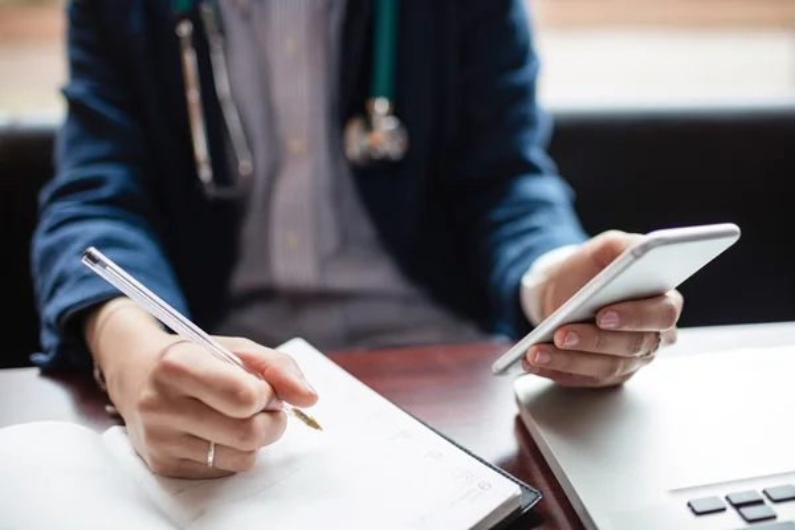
How far is the stethoscope chest piece from where the picture was taken? Roughly is fine. -> 34 in.
Out of the stethoscope ear tube at (194, 101) and the white smartphone, which is closer in? -> The white smartphone.
How far away from the viewer does the pen sit? Roughly is fine. -> 22 in.
Determine whether the surface at (297, 130) is located at a distance greater than 60 in from the camera. -> Nope.
How far into the scene is the surface at (789, 123), counting from the camera? Roughly is fine. -> 43 in.
